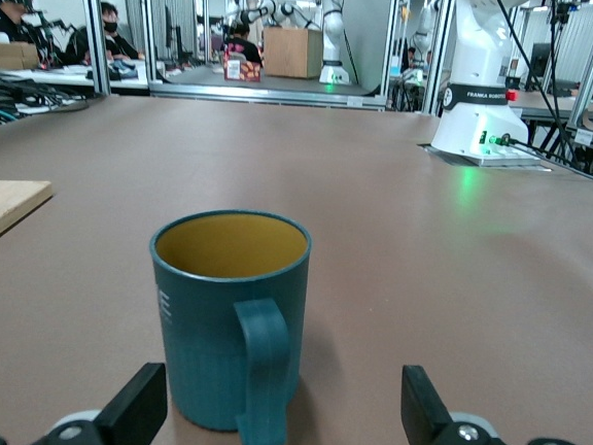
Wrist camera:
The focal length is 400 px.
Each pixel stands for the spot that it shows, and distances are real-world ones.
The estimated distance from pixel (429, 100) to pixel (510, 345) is 1392 millimeters.
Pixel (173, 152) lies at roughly 737 millimeters from the camera.
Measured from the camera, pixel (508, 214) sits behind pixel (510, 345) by 256 millimeters.
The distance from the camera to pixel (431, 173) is 722 millimeters.
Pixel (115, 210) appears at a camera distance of 476 millimeters.
